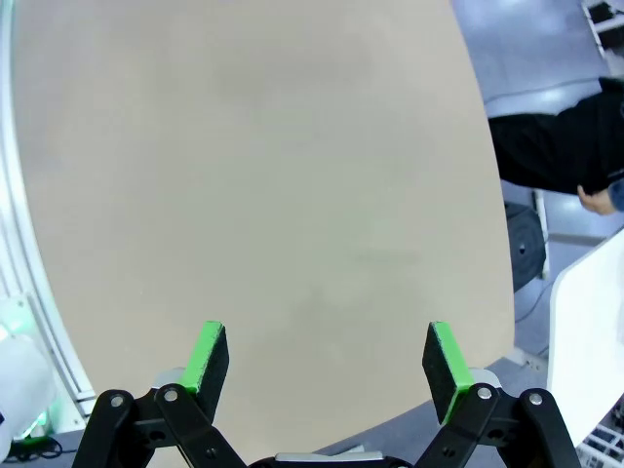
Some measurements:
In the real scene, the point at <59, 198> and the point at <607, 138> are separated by 40 inches, point to point.
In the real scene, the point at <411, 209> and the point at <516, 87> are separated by 68 inches, point to point.
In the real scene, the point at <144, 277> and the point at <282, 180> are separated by 7 inches, point to point.
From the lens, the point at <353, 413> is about 17 inches away.
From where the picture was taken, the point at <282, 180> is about 15 inches away.
